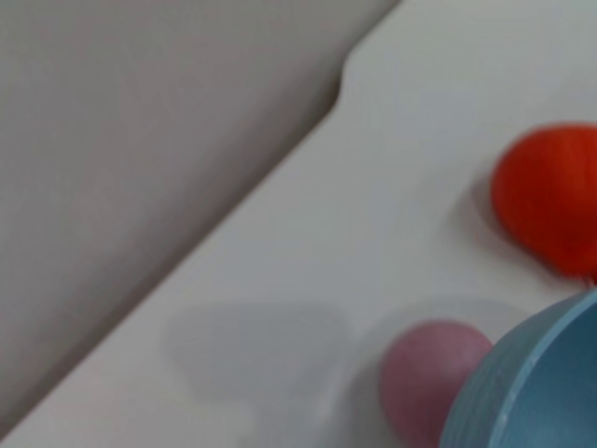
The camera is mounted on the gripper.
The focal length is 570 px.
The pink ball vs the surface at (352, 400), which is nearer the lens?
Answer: pink ball
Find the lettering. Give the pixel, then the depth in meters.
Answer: No lettering in view
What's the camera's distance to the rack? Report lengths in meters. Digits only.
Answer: Not visible
